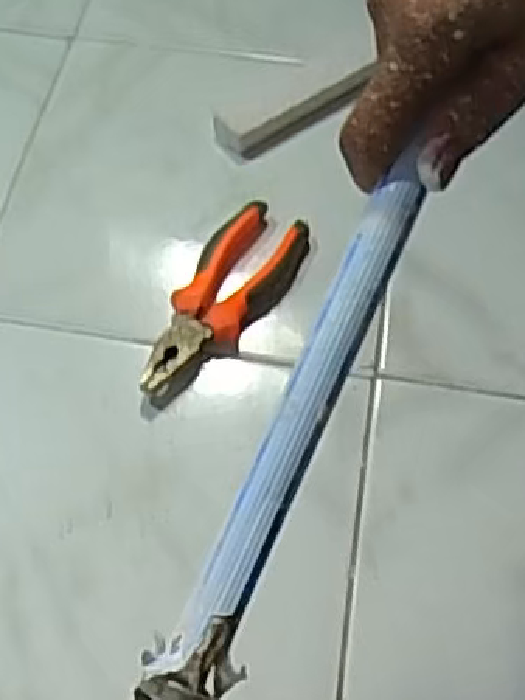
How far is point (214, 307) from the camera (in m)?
0.665
